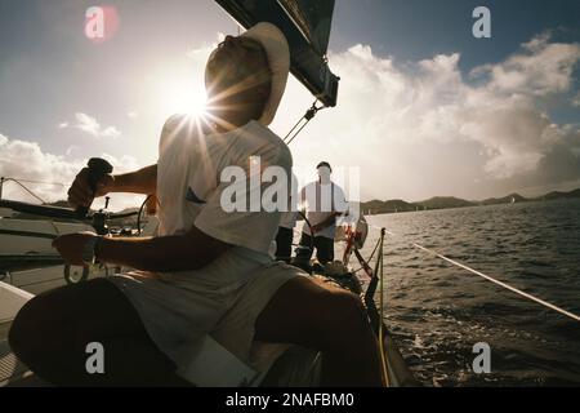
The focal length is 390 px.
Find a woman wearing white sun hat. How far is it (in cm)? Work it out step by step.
Position in the image: (199, 253)
Endpoints: (114, 385), (286, 44)
Size in pixels = √((286 − 114)² + (385 − 44)²) = 382 px
Physical size ≈ 88.6 cm
Depth = focal length × physical size / size in pixels = 390 × 88.6 / 382 = 90.5 cm
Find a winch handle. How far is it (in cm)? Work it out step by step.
Position in the image: (94, 178)
Endpoints: (80, 216), (102, 159)
Size in pixels = √((102 − 80)² + (216 − 159)²) = 61 px
Physical size ≈ 18.2 cm
Depth = focal length × physical size / size in pixels = 390 × 18.2 / 61 = 116.4 cm
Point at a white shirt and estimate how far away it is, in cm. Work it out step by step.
Position in the image: (206, 189)
Endpoints: (173, 116), (266, 261)
Size in pixels = √((266 − 173)² + (261 − 116)²) = 172 px
Physical size ≈ 45.0 cm
Depth = focal length × physical size / size in pixels = 390 × 45.0 / 172 = 102.0 cm
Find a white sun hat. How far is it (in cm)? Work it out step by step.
Position in the image: (275, 63)
Endpoints: (270, 23), (272, 120)
Size in pixels = √((272 − 270)² + (120 − 23)²) = 97 px
Physical size ≈ 29.2 cm
Depth = focal length × physical size / size in pixels = 390 × 29.2 / 97 = 117.4 cm
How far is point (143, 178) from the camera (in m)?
1.332
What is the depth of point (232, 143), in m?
1.018
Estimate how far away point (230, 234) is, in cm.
90.8
